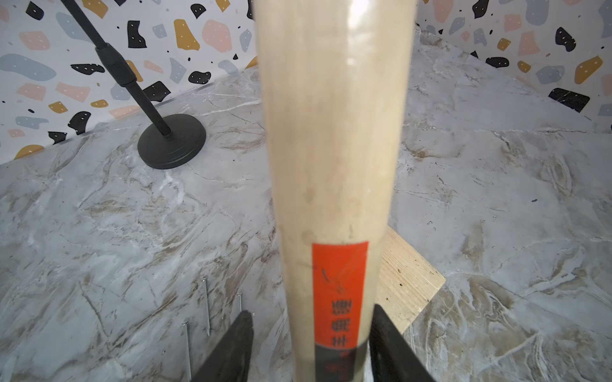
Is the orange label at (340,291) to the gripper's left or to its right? right
